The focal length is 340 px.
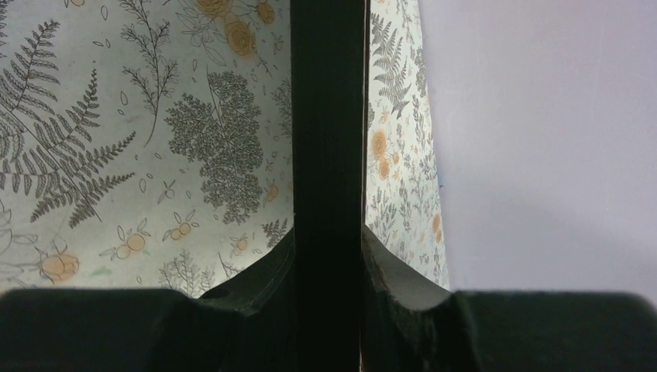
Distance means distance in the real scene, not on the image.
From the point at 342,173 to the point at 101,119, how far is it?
191mm

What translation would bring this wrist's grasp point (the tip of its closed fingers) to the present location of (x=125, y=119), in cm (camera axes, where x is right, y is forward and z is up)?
(-13.7, 7.2, 6.5)

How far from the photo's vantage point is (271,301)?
70 millimetres

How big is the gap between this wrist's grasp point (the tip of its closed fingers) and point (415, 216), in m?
0.485

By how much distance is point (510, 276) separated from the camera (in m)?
0.691

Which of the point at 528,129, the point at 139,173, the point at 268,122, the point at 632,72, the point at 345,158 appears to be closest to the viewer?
the point at 345,158

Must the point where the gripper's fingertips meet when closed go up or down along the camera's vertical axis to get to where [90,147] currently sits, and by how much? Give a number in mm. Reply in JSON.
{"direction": "up", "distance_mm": 45}

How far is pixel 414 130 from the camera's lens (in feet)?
1.839

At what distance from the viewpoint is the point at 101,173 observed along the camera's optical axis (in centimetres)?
21.6

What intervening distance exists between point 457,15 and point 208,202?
17.92 inches

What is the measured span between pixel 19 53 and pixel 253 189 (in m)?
0.180

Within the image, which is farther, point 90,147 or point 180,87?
point 180,87

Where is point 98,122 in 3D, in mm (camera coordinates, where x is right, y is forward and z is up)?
(-148, 211, 43)

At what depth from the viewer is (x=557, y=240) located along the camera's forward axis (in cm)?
58.6

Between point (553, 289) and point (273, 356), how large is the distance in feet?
2.425

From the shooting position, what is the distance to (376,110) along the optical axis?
18.15 inches

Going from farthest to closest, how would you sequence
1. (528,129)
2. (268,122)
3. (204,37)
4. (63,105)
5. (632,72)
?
(528,129) → (632,72) → (268,122) → (204,37) → (63,105)

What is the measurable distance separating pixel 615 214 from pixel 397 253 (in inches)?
13.16

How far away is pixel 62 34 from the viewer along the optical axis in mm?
192

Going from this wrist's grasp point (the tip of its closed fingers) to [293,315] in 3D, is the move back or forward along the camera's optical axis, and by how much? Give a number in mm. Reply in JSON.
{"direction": "back", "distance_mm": 49}

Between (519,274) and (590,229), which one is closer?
(590,229)

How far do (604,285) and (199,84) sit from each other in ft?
2.303

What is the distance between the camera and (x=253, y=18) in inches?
11.39

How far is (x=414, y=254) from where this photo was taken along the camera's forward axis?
2.041 ft

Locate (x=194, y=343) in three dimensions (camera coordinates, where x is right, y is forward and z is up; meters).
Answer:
(-0.017, 0.040, -0.019)

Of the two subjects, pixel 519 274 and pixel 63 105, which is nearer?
pixel 63 105

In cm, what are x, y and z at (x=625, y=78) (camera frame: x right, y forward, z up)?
(37.0, 41.7, 14.0)
